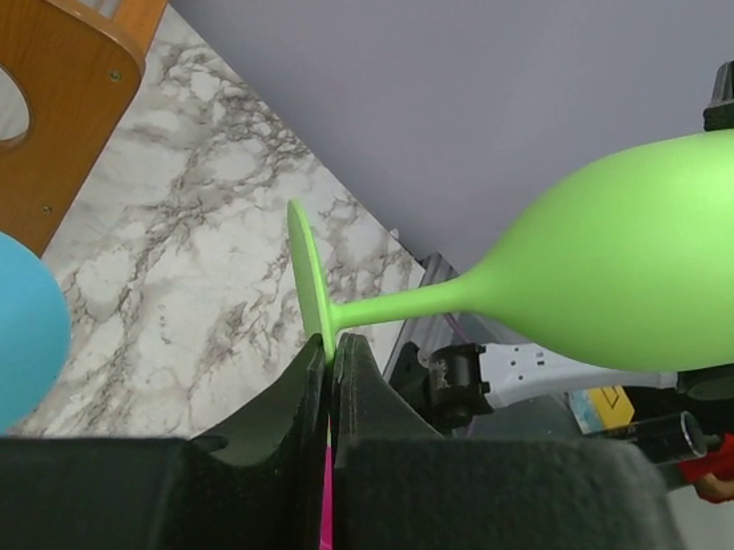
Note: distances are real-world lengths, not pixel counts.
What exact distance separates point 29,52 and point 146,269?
0.320 m

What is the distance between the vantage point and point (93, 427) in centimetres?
44.4

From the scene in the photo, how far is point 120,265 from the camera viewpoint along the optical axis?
522mm

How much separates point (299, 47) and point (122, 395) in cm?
53.9

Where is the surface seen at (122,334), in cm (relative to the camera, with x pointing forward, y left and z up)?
(49.4, 23.4, -5.7)

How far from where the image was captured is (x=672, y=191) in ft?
0.501

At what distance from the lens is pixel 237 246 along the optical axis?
0.632m

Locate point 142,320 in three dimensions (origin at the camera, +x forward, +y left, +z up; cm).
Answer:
(51.3, 22.3, -4.6)

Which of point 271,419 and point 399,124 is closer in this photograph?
point 271,419

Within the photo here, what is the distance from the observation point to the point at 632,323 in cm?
15.3

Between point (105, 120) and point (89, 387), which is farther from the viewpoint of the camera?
point (89, 387)

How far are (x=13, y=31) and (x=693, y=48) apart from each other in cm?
67.8

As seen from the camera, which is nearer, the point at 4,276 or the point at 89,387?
the point at 4,276

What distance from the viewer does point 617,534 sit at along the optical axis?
0.030 meters

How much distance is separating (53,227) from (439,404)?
1.396 feet

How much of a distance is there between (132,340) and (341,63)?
48.6 cm

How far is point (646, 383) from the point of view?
53.9 centimetres

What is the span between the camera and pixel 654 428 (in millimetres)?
816

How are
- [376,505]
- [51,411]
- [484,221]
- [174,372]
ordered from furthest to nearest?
[484,221] > [174,372] > [51,411] > [376,505]

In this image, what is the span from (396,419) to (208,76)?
0.736m

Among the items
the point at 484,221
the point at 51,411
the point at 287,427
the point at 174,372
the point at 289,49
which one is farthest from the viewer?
the point at 484,221

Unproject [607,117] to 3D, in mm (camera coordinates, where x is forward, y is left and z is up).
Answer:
(686, -315, 207)

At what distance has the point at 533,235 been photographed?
6.56 inches
